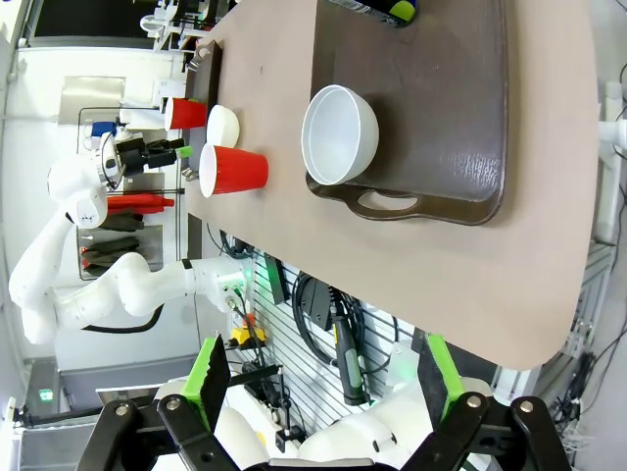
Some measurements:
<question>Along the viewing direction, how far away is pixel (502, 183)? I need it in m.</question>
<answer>about 0.257 meters</answer>
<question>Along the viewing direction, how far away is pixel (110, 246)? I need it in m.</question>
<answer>about 3.441 meters</answer>
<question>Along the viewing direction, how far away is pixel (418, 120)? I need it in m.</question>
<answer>about 0.345 meters</answer>
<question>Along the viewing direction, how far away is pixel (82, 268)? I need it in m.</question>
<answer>about 3.283 meters</answer>
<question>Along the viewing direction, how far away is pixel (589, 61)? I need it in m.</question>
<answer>about 0.191 meters</answer>
